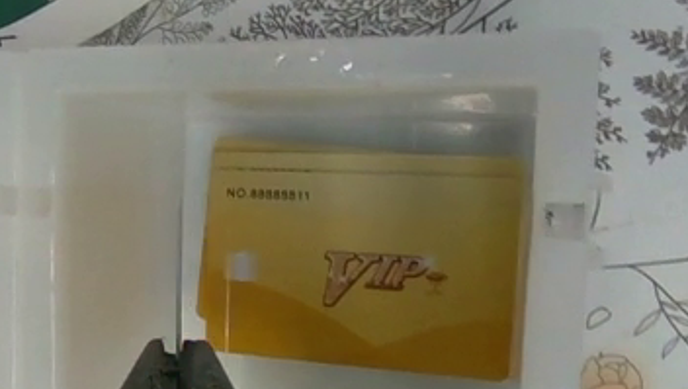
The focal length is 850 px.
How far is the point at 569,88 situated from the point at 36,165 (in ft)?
0.37

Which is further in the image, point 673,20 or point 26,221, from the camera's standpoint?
point 673,20

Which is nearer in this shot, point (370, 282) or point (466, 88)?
point (466, 88)

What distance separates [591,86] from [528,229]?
0.03 m

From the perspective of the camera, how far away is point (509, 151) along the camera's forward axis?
235mm

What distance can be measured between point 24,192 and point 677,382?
6.88 inches

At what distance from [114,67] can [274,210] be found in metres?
0.07

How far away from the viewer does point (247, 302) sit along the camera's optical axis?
0.799 ft

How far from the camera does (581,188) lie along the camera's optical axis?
166 mm

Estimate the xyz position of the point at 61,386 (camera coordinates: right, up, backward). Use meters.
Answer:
(-0.065, -0.044, -0.186)

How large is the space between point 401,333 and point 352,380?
25 millimetres

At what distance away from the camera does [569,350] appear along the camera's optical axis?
0.548ft

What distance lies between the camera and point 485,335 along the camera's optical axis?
0.760 feet

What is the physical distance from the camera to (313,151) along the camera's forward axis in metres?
0.24

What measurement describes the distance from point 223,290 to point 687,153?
12.7 cm

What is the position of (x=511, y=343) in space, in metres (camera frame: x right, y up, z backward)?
(0.042, -0.039, -0.230)

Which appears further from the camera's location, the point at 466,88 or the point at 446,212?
the point at 446,212

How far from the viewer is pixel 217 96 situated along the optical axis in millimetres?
182

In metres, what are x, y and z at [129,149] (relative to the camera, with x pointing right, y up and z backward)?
(-0.056, 0.012, -0.216)

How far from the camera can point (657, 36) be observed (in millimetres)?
238

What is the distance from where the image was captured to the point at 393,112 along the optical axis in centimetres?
24.1
